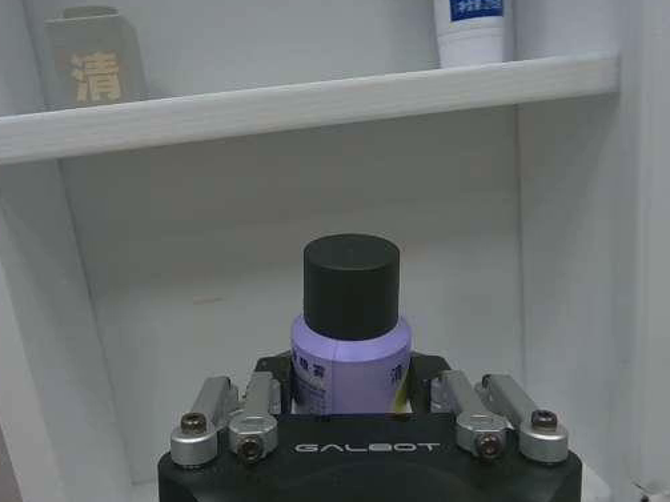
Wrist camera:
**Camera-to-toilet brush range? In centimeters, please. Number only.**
can't see any toilet brush

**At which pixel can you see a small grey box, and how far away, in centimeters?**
x=96, y=55, 21.2 centimetres

